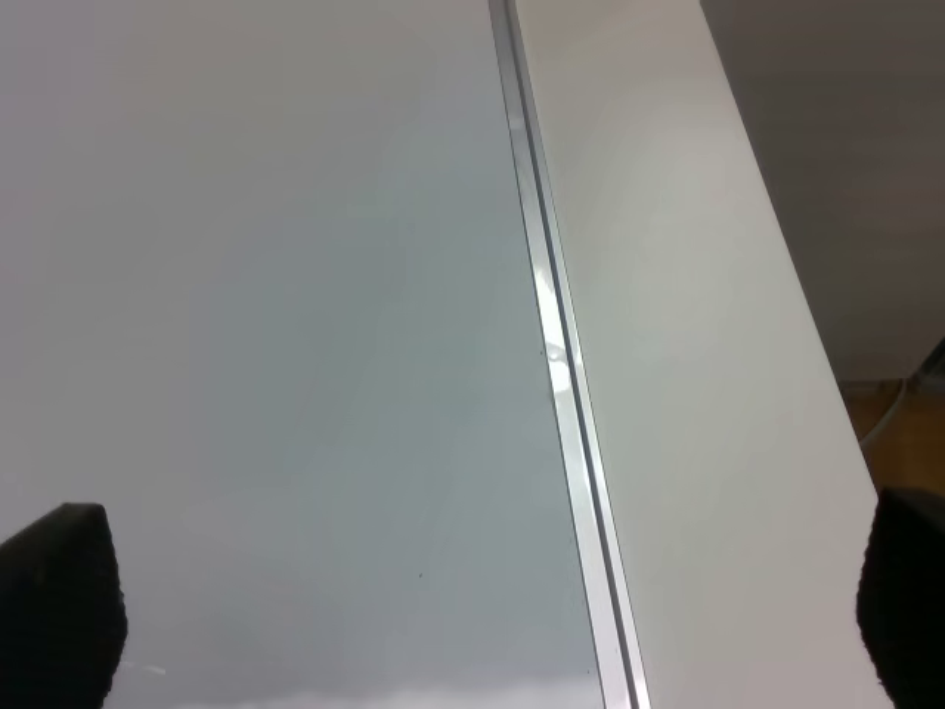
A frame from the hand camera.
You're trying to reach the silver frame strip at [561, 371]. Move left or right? right
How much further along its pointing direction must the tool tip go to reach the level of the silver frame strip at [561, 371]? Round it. 13 in
